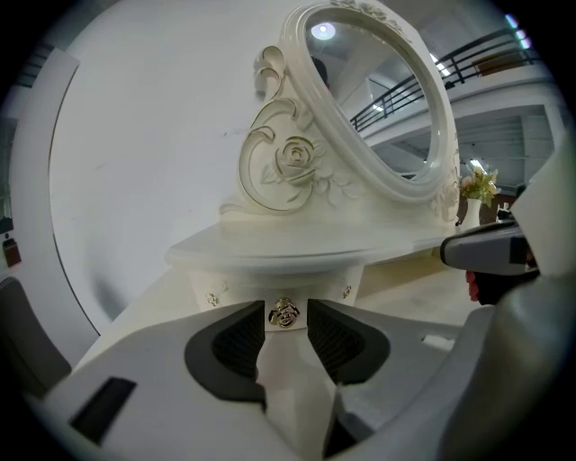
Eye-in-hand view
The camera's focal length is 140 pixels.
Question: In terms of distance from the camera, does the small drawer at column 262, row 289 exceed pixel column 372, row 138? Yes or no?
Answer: No.

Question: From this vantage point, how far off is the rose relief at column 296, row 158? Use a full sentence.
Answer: The rose relief at column 296, row 158 sits 0.173 meters from the camera.

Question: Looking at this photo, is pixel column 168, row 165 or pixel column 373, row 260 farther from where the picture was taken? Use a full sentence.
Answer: Of pixel column 168, row 165 and pixel column 373, row 260, the more distant from the viewpoint is pixel column 168, row 165.

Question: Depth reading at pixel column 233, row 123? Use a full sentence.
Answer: The scene depth at pixel column 233, row 123 is 0.191 meters.

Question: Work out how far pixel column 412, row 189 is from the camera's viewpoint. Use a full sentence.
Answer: The scene depth at pixel column 412, row 189 is 0.220 meters.

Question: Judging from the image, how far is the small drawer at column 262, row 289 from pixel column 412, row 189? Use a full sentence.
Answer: From the small drawer at column 262, row 289 to pixel column 412, row 189 it is 0.334 meters.

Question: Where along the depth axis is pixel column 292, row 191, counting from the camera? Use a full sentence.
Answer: The depth of pixel column 292, row 191 is 0.199 meters.

